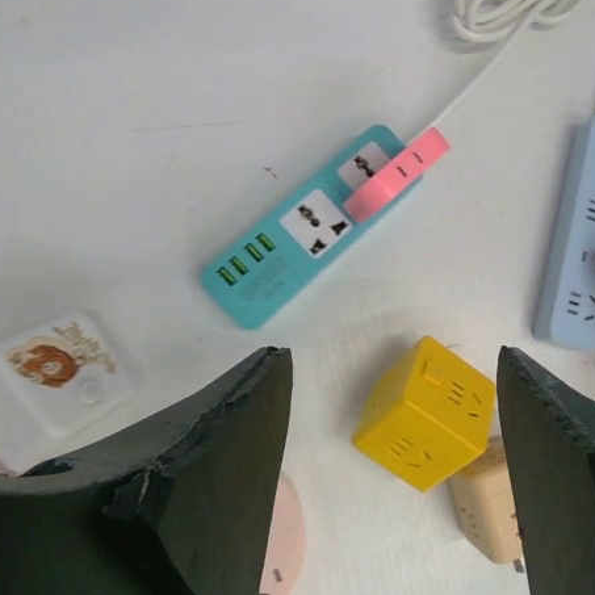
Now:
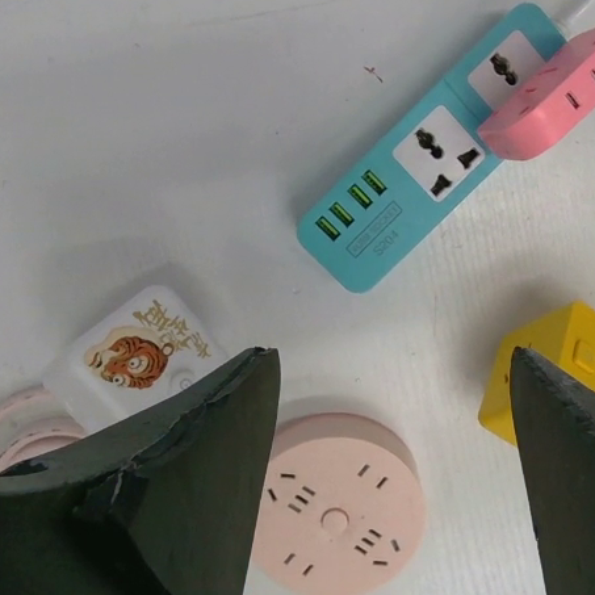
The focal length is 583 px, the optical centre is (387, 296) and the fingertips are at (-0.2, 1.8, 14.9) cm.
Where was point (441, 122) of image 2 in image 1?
[318, 201]
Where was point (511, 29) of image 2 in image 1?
[368, 140]
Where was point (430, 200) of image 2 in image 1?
[309, 257]
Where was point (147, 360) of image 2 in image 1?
[61, 366]
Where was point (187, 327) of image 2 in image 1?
[99, 347]
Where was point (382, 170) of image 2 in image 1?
[272, 233]
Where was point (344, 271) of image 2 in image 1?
[239, 311]
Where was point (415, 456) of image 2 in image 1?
[295, 481]
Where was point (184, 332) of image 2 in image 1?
[96, 351]
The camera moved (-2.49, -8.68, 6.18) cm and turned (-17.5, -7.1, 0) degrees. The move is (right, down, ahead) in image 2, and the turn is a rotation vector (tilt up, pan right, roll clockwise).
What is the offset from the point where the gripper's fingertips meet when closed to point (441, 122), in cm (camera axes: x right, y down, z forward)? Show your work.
Same point in image 1: (318, 201)
Lens distortion: small
Without the rotation = (318, 201) rotated by (17.5, 7.1, 0) degrees = (388, 3)
Disparity in y = 3 - 122 = -119 px
Pixels from centre = 3 - 296 = -293 px
Depth = (focal length * move down - pixels from centre * move ahead) / disparity = (583 * (-8.68) - (-293) * 6.18) / (-119) = (-5060.44 - (-1810.74)) / (-119) = -3249.7 / (-119) = 27.3 cm
Right of the camera = (x - centre x) * depth / focal length = (441 - 387) * 27.3 / 583 = 2.5 cm
Down from the camera = (y - centre y) * depth / focal length = (122 - 296) * 27.3 / 583 = -8.1 cm
From the fingertips = (right, down, depth) - fingertips = (2.5, -8.1, 27.3) - (-0.2, 1.8, 14.9) = (2.7, -9.9, 12.4) cm
Between the fingers? no
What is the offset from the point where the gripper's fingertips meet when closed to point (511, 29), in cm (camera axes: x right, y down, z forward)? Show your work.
Same point in image 1: (368, 140)
Lens distortion: small
Without the rotation = (368, 140) rotated by (17.5, 7.1, 0) degrees = (444, -76)
Disparity in y = -76 - 29 = -105 px
Pixels from centre = -76 - 296 = -372 px
Depth = (focal length * move down - pixels from centre * move ahead) / disparity = (583 * (-8.68) - (-372) * 6.18) / (-105) = (-5060.44 - (-2298.96)) / (-105) = -2761.48 / (-105) = 26.3 cm
Right of the camera ≈ 5.7 cm
Down from the camera ≈ -12.2 cm
From the fingertips = (right, down, depth) - fingertips = (5.7, -12.2, 26.3) - (-0.2, 1.8, 14.9) = (5.9, -14.0, 11.4) cm
Between the fingers? no
